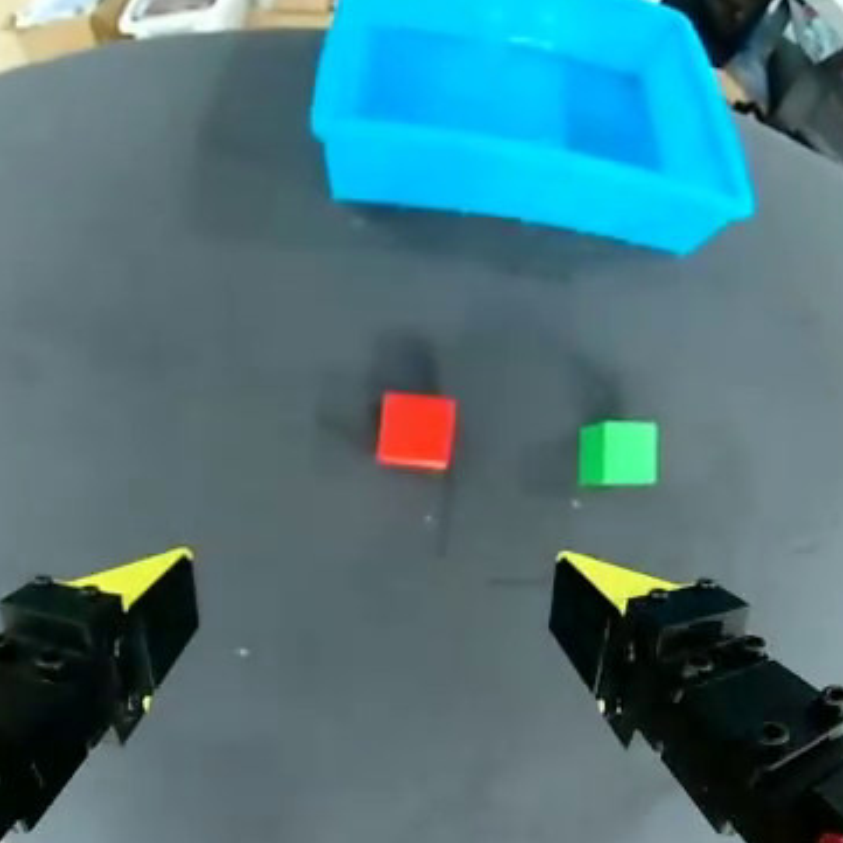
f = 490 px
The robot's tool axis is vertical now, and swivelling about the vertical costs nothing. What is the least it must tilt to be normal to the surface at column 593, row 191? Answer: 83 degrees
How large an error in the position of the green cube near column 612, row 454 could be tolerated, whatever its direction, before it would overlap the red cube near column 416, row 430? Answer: 7.0 cm
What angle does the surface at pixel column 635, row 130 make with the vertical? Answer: 86 degrees
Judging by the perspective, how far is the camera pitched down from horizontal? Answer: 82 degrees
